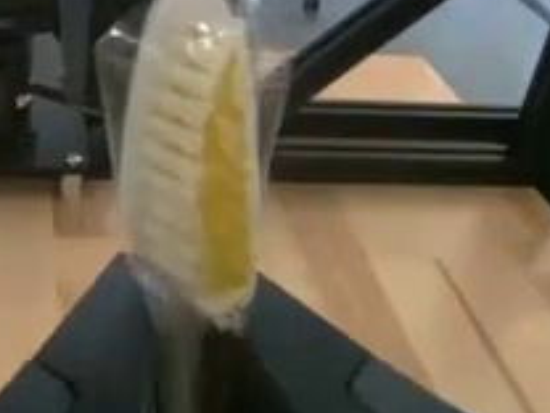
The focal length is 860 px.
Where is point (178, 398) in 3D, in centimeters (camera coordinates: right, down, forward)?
(-1.0, 2.0, 9.0)

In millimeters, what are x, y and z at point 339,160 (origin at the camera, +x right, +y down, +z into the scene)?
(38, -30, 561)

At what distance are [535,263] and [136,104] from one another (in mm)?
482

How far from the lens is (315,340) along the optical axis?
0.082 meters

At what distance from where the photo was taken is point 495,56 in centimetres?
296.8

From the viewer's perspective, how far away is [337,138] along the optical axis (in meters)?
0.583

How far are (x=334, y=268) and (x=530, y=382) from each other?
4.34 inches

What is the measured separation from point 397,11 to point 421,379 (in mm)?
203

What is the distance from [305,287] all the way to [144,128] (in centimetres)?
39.8

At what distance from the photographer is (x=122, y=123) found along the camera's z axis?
3.46 inches

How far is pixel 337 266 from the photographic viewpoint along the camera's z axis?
1.640 feet

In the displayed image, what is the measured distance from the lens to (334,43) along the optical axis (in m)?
0.511

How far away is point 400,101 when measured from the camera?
0.628 m

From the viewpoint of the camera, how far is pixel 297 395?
0.234 ft

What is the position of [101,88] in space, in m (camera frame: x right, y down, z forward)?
(-0.018, -0.013, 0.089)

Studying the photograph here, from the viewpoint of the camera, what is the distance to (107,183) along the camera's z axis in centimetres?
51.7
